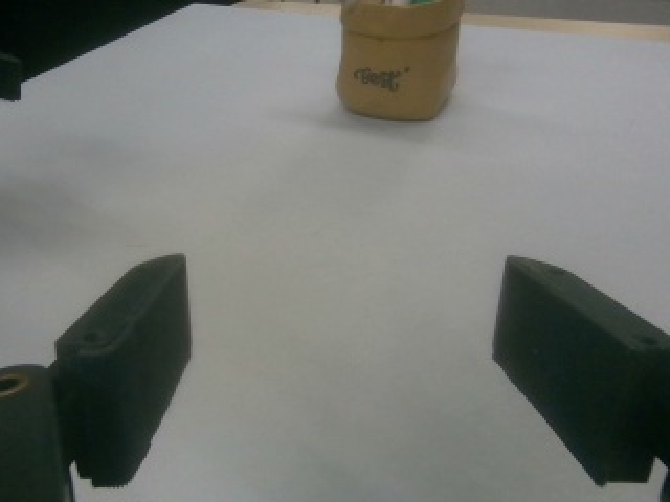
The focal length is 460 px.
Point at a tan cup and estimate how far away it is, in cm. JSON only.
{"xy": [398, 72], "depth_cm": 29.1}
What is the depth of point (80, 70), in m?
0.49
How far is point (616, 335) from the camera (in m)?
0.07
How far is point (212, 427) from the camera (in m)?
0.17
